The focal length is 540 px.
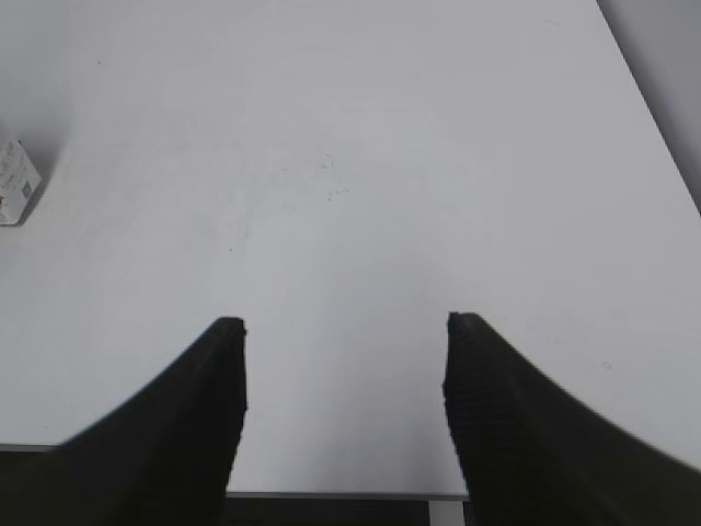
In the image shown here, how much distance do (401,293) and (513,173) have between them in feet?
0.528

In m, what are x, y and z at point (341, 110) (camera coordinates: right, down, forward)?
(-0.011, -0.127, 0.514)

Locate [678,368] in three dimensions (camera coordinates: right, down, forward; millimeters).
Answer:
(219, 85, 365)

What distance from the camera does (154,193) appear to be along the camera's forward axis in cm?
44.5

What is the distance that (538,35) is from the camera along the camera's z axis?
0.594 meters

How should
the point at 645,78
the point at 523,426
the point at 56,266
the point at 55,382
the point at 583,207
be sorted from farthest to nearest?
the point at 645,78 > the point at 583,207 > the point at 56,266 > the point at 55,382 > the point at 523,426

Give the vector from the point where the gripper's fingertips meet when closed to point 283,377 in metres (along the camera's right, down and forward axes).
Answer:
(-0.045, 0.063, 0.232)

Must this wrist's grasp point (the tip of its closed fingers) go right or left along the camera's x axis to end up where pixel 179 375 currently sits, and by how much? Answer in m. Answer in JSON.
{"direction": "left", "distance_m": 0.028}

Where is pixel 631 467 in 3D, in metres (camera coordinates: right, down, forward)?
(0.034, 0.027, 0.066)

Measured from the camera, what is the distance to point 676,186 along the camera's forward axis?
1.523 feet

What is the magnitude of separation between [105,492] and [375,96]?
1.634 ft

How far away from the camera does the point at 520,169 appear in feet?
1.548

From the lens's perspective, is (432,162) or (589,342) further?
(432,162)

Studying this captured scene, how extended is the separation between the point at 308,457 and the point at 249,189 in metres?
0.224

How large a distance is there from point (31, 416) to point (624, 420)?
0.370 m

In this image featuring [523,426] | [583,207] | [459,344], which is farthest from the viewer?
[583,207]

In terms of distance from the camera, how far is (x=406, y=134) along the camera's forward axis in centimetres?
49.6

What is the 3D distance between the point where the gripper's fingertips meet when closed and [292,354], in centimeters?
25.0

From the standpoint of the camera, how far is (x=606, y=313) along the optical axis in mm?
388

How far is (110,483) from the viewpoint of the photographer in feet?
0.206

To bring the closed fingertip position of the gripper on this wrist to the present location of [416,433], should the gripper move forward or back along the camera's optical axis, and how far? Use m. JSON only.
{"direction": "forward", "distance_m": 0.213}

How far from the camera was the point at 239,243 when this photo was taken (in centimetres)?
41.7

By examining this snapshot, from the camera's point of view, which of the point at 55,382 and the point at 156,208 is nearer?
the point at 55,382

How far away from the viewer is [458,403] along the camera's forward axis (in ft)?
0.363

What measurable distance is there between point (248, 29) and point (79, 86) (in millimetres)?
183

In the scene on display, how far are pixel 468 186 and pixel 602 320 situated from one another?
0.150 meters

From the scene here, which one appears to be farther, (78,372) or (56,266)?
(56,266)
